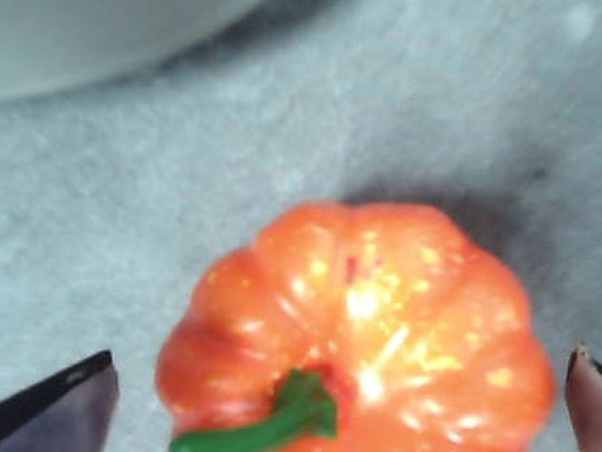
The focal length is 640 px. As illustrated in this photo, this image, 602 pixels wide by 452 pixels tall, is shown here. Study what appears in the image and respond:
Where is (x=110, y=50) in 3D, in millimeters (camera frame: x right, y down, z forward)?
(-40, -37, 142)

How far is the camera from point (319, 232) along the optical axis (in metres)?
0.129

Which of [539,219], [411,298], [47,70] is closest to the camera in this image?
[411,298]

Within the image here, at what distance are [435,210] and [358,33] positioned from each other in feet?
0.223

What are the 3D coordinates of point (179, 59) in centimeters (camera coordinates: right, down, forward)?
(-3.4, -4.7, 18.5)

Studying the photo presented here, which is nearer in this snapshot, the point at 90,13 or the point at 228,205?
the point at 90,13

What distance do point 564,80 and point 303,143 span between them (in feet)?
0.236

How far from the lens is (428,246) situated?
126mm

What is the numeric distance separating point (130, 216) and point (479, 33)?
0.108 metres

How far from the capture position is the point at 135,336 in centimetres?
18.2

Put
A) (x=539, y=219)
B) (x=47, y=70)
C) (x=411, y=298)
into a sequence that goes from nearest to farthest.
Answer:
(x=411, y=298) → (x=47, y=70) → (x=539, y=219)

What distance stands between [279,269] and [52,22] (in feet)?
0.280

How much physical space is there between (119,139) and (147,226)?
0.026m

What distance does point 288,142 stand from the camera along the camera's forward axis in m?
0.179

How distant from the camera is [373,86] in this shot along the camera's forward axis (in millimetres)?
177

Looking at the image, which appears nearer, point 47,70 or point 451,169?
point 47,70

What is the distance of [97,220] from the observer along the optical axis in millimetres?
185

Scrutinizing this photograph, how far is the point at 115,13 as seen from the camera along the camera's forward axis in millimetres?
155

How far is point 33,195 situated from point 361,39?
101 millimetres

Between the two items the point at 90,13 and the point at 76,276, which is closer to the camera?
the point at 90,13

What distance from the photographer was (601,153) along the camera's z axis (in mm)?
167

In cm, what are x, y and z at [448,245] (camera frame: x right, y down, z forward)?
(2.9, 0.4, 12.7)

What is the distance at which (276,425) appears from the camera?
11.0cm
